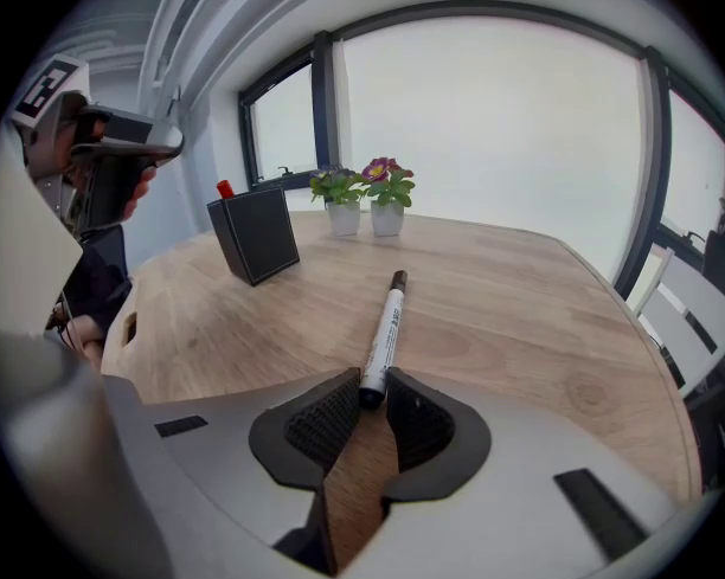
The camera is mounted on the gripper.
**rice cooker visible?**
no

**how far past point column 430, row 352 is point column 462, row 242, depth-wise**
Looks like 0.184 m.

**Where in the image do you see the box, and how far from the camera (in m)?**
column 256, row 235, 0.207 m

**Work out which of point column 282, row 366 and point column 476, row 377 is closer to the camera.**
Point column 476, row 377 is nearer.

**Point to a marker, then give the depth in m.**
column 385, row 323, 0.138 m

